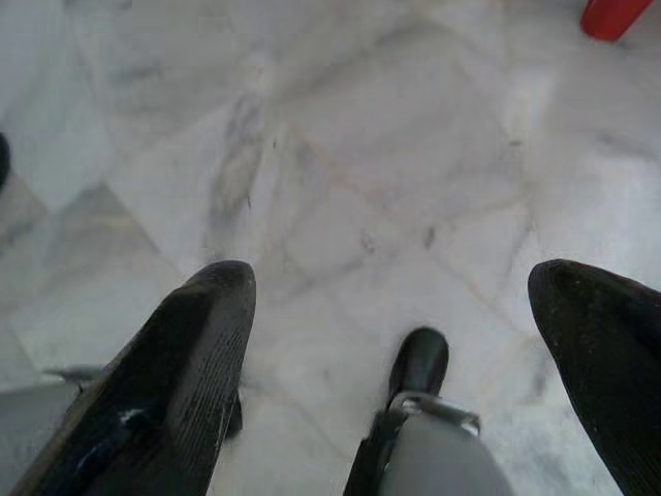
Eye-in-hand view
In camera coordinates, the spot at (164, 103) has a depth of 32.8 inches.
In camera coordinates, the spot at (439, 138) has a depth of 26.6 inches.
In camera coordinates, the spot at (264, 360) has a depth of 26.5 inches.
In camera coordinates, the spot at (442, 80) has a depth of 27.2 inches.
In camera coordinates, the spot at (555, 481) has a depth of 22.3 inches.
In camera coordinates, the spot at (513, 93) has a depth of 26.2 inches.
